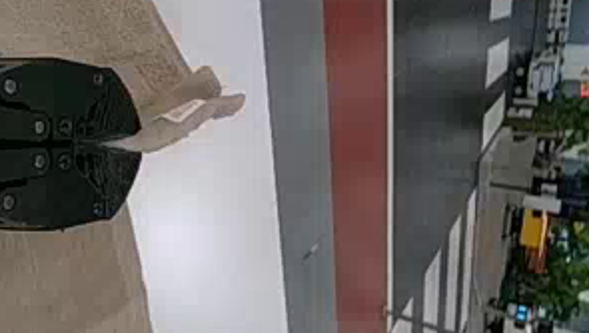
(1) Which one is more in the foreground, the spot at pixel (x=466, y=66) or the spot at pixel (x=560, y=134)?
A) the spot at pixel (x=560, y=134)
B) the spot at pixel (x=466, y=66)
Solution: B)
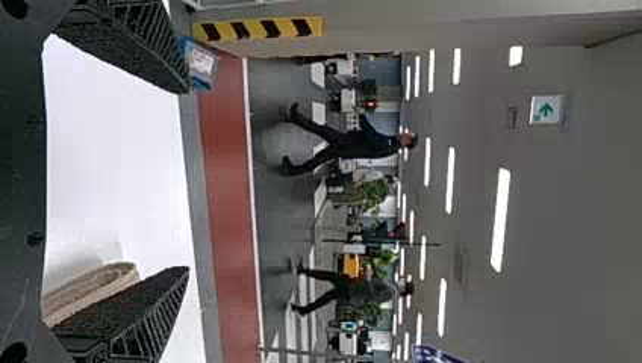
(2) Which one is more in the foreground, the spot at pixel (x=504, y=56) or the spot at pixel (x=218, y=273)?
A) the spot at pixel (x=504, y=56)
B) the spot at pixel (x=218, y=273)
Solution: B)
